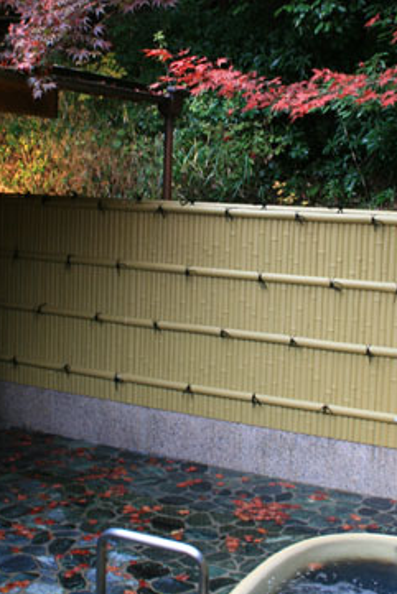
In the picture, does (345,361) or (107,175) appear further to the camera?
(107,175)

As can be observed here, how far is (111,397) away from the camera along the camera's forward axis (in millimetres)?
8226

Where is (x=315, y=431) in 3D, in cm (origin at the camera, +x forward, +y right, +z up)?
(725, 97, -111)

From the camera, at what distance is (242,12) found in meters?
11.5

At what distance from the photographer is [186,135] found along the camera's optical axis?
11237 millimetres

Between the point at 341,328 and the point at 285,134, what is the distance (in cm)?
465

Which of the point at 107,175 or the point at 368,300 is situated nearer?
the point at 368,300

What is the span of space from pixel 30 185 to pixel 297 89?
13.0 feet

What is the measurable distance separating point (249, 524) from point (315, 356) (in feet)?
4.92

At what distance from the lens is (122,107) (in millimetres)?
11727

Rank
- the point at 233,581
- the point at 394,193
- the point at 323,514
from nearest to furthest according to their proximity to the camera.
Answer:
the point at 233,581, the point at 323,514, the point at 394,193

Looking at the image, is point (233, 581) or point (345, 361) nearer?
point (233, 581)

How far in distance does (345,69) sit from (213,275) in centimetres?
476

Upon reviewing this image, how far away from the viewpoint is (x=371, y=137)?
10.1 metres

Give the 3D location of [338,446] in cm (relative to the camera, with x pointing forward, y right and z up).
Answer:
(716, 115, -122)

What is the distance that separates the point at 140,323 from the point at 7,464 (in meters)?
1.68

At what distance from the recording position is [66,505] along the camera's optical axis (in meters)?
6.74

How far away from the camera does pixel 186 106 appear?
37.8 ft

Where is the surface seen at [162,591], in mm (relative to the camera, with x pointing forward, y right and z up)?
(5392, -216, -1772)

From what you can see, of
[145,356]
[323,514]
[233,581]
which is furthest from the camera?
[145,356]

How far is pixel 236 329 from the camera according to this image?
24.7 feet

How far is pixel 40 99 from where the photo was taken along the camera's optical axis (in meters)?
7.57

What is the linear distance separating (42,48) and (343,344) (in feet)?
11.3
